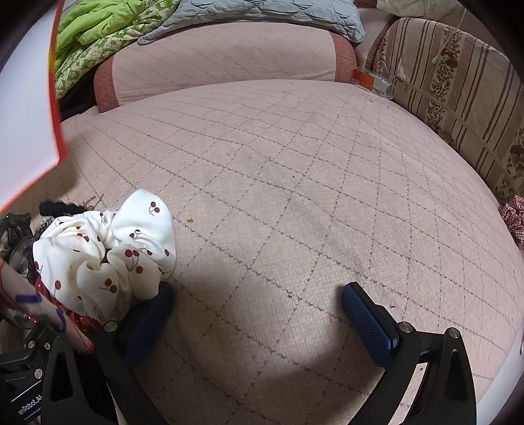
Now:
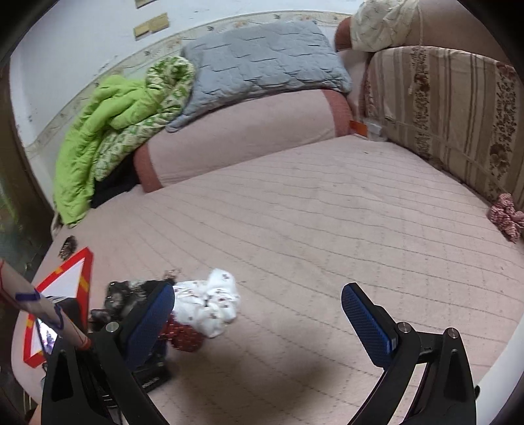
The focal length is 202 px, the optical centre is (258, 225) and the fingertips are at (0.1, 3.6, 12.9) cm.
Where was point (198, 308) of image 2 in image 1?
[78, 265]
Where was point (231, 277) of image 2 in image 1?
[164, 209]
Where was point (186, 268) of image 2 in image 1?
[109, 195]
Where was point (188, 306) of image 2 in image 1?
[59, 256]
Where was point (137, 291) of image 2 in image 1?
[36, 233]
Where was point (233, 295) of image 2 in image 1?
[162, 246]
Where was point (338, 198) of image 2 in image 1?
[344, 130]
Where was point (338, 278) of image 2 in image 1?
[355, 235]
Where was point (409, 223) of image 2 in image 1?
[434, 185]
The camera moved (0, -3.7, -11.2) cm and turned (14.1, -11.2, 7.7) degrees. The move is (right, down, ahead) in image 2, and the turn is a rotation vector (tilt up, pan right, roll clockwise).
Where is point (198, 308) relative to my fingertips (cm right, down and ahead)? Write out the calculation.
In image 1: (78, 265)
Lens distortion: too large to triangulate
Depth by eye ≈ 17.2 cm
Right of the camera ≈ -5.6 cm
Down from the camera ≈ 7.8 cm
Offset = (right, down, depth) - fingertips = (-5.6, 7.8, 17.2) - (0.1, 3.6, 12.9) = (-5.7, 4.2, 4.3) cm
Between the fingers? no
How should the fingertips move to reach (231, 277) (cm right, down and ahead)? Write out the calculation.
In image 1: (164, 209)
Lens distortion: too large to triangulate
Depth by eye ≈ 22.2 cm
Right of the camera ≈ -3.0 cm
Down from the camera ≈ 5.9 cm
Offset = (right, down, depth) - fingertips = (-3.0, 5.9, 22.2) - (0.1, 3.6, 12.9) = (-3.1, 2.3, 9.3) cm
Between the fingers? no
